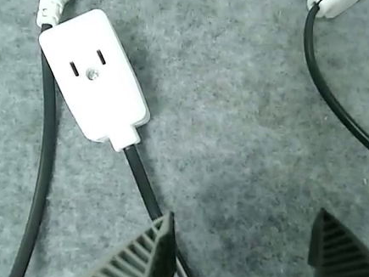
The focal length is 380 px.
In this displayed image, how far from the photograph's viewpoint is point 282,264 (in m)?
0.152

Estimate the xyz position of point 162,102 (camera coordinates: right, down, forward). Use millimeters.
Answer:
(-10, -17, 180)

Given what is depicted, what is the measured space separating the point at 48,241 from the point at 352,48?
161 millimetres

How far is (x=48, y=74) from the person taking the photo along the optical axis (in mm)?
187

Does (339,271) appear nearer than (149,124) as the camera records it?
Yes

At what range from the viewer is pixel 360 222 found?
6.03 inches

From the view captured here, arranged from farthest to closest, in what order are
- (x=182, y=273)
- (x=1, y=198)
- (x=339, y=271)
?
(x=1, y=198)
(x=182, y=273)
(x=339, y=271)

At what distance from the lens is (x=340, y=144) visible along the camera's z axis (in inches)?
6.45

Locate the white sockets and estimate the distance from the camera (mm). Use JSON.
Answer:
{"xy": [95, 74], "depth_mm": 164}

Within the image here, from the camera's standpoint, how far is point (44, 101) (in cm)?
18.4

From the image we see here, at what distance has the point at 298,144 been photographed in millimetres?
166

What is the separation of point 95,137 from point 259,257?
0.084 m

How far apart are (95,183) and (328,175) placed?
10.2 centimetres

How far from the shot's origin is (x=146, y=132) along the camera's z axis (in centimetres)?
17.7

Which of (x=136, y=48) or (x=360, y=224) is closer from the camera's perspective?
(x=360, y=224)

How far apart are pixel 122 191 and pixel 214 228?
0.143ft

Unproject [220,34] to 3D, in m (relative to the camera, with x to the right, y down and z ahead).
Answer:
(0.017, -0.050, 0.187)

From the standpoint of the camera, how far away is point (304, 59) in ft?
0.583
